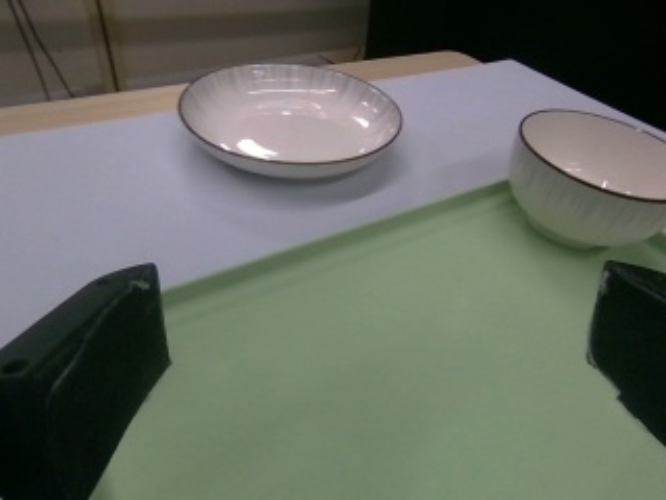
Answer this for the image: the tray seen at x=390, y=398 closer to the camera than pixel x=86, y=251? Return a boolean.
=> true
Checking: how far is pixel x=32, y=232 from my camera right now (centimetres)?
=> Depth: 27.2cm.
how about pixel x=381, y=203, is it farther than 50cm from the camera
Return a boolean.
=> false
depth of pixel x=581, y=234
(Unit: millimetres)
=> I'd say 277mm.
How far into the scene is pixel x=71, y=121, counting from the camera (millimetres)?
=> About 417mm from the camera.
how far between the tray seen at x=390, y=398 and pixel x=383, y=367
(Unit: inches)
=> Close to 0.7in.
